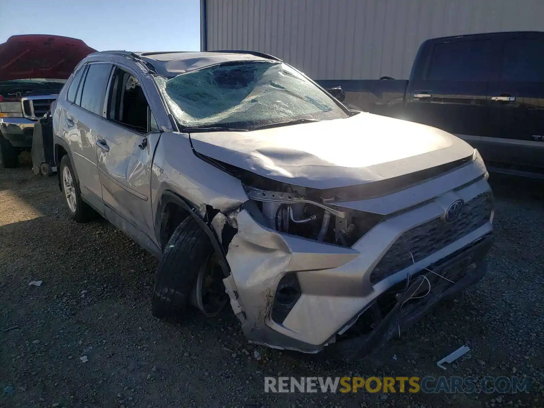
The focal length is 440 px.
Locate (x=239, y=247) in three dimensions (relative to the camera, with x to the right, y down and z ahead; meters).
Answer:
(-0.16, 0.22, 2.21)

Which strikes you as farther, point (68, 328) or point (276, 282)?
point (68, 328)

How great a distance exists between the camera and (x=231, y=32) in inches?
543

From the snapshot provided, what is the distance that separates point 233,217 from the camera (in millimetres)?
2246

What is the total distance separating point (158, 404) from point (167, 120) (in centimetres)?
170

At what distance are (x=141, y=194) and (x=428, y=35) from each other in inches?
302

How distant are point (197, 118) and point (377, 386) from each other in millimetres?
2008

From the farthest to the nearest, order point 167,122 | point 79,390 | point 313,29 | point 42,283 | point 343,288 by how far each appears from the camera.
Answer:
point 313,29
point 42,283
point 167,122
point 79,390
point 343,288

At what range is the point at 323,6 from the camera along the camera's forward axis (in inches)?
422

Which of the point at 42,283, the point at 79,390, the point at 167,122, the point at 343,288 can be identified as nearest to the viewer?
the point at 343,288

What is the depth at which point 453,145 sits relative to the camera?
2.83 metres

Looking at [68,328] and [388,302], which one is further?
[68,328]

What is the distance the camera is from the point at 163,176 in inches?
108

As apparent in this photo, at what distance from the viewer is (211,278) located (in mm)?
2816

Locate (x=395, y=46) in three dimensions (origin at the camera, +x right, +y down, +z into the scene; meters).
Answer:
(2.60, -3.32, 9.27)

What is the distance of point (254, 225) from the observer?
7.03 feet

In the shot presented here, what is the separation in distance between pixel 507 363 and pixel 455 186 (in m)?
1.08

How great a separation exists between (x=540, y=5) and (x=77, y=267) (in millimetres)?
8063

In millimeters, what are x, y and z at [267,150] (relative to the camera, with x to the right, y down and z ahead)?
(-23, -296, 2432)

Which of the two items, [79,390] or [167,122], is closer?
[79,390]

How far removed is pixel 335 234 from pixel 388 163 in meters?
0.48

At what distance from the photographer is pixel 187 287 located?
8.87 feet

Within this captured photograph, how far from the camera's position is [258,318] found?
220cm
